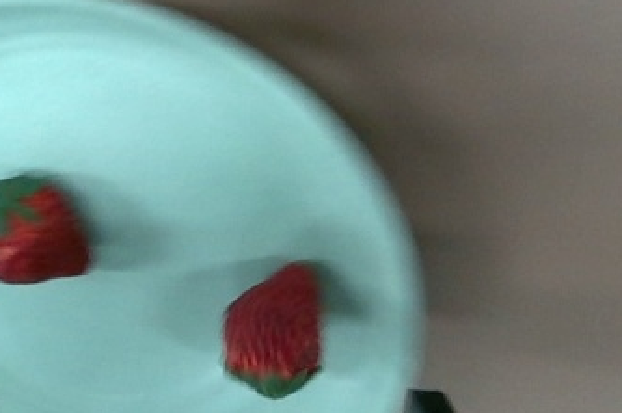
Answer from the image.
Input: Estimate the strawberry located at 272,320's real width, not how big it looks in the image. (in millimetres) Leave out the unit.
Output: 28
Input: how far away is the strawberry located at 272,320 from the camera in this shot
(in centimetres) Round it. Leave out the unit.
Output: 20
